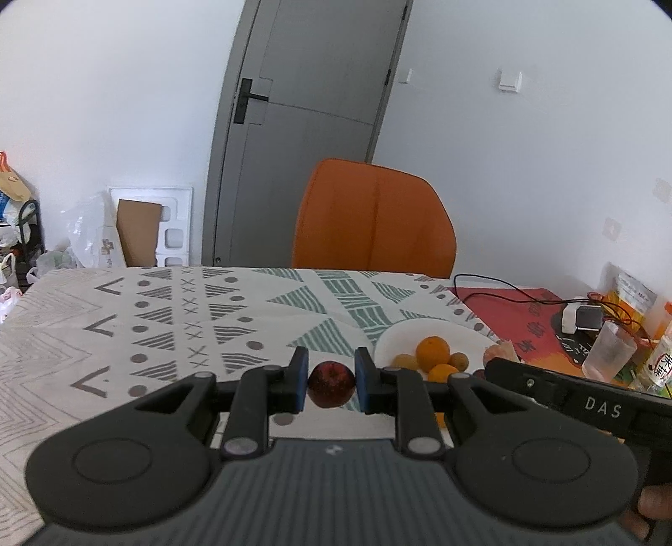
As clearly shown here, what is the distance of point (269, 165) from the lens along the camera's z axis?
150.7 centimetres

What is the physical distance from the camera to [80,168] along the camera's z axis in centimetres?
110.1

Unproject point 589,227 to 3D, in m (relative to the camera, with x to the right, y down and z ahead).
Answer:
(0.710, -0.154, 0.649)

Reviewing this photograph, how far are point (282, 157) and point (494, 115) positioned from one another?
3.411 ft

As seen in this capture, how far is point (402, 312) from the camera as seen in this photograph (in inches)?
17.79

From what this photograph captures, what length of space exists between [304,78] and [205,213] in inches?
33.91

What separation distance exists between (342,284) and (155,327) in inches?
11.25

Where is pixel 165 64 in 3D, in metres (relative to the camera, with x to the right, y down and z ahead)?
(-0.789, -1.020, 1.042)

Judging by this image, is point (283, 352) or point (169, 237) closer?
point (283, 352)

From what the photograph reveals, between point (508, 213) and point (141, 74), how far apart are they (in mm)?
1669

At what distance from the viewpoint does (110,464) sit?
44 millimetres

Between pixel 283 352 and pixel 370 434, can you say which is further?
pixel 283 352

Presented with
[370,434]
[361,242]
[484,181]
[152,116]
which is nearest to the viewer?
[370,434]

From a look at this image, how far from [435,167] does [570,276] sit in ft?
2.48

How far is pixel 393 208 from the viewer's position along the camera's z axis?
0.81 metres

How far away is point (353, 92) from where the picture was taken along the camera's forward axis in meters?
1.45

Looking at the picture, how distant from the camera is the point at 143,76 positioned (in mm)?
1026

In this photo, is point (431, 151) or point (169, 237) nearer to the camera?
point (431, 151)

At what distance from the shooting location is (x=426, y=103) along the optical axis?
125.8 cm

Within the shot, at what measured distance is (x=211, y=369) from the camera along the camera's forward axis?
0.27 meters

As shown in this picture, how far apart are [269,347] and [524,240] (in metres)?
0.89

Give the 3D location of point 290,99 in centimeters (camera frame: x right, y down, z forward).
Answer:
(-21.9, -91.4, 136.7)

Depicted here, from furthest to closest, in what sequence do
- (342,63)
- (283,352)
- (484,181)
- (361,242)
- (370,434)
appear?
1. (342,63)
2. (484,181)
3. (361,242)
4. (283,352)
5. (370,434)
